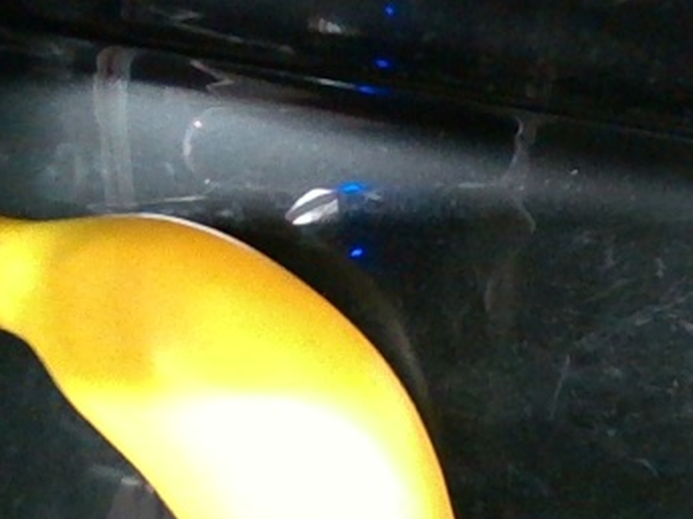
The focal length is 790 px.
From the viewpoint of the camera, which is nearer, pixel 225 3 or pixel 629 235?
pixel 225 3

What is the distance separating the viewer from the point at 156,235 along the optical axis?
0.393ft

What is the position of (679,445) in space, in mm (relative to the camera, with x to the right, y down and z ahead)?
(69, 38, 152)

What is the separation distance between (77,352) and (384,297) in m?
0.057

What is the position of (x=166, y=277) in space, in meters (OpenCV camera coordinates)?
(-0.025, 0.003, 0.113)

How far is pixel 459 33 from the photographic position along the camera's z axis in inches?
4.32

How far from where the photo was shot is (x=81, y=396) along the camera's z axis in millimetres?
115

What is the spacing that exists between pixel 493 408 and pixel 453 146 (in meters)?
0.052

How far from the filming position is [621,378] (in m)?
0.150

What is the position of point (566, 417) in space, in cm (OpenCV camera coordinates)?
(4.4, 3.2, 15.2)

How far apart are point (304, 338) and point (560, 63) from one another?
0.055m

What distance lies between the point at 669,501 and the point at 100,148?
0.132 m

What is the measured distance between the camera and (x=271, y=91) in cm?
14.6

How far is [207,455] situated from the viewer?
107 millimetres

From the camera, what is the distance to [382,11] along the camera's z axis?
4.15 inches

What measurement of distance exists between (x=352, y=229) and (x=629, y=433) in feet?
0.228

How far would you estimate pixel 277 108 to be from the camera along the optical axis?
146 mm

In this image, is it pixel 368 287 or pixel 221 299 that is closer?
pixel 221 299

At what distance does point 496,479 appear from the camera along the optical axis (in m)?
0.154

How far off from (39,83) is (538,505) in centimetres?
12.4

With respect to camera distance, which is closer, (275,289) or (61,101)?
(275,289)
